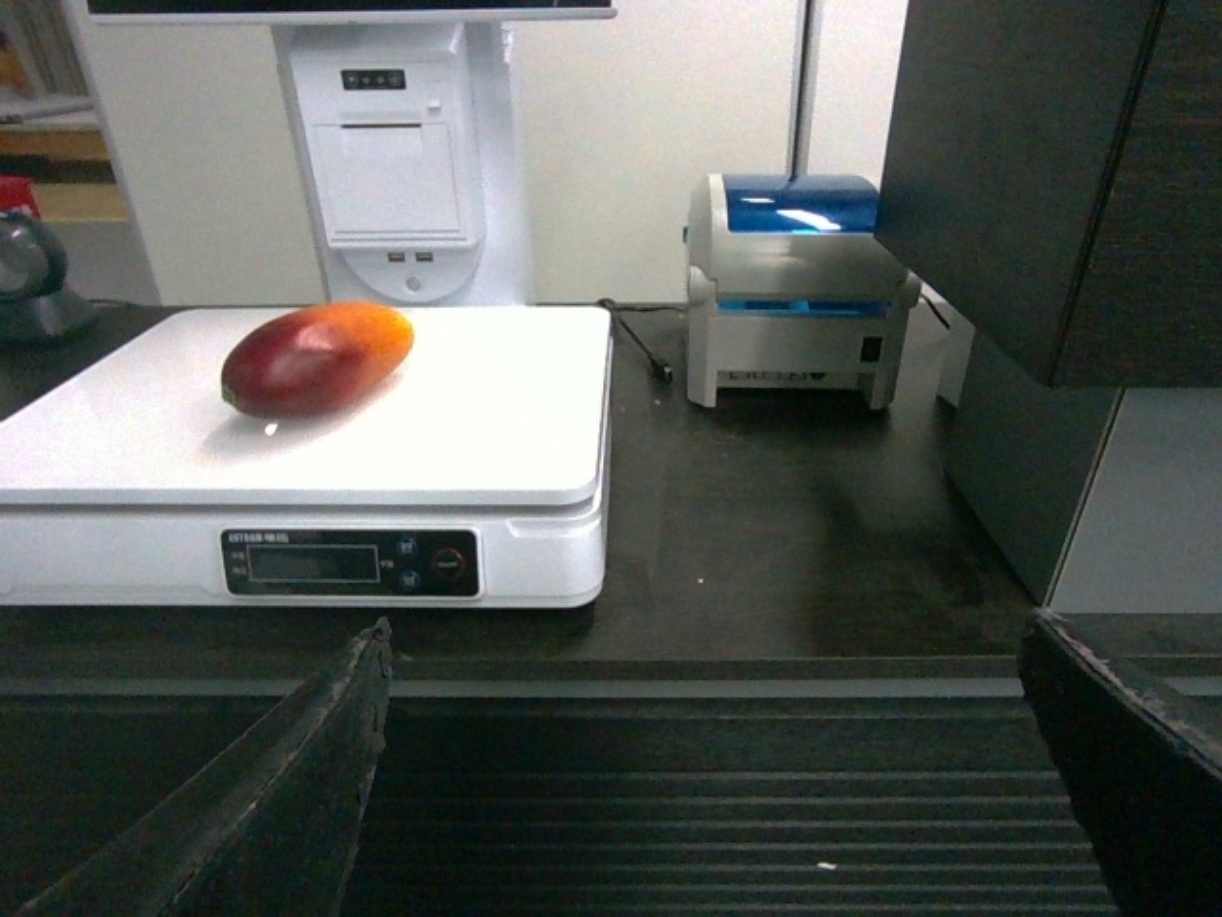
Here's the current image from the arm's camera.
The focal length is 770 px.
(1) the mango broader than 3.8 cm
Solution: Yes
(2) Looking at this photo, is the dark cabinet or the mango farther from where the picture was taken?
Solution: From the camera's viewpoint, the farther of the dark cabinet and the mango is the mango.
